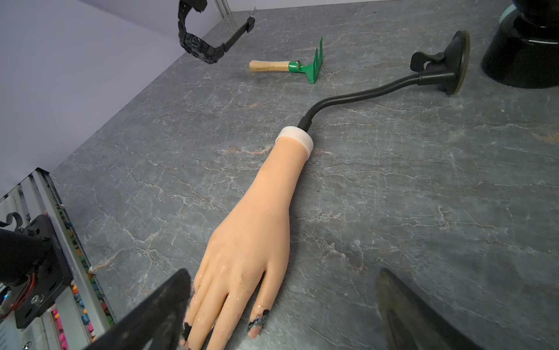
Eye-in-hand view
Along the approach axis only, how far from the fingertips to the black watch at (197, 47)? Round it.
28 centimetres
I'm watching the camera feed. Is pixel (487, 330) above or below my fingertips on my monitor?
Below
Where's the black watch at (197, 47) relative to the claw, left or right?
Left
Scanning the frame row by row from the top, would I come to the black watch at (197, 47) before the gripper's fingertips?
Yes
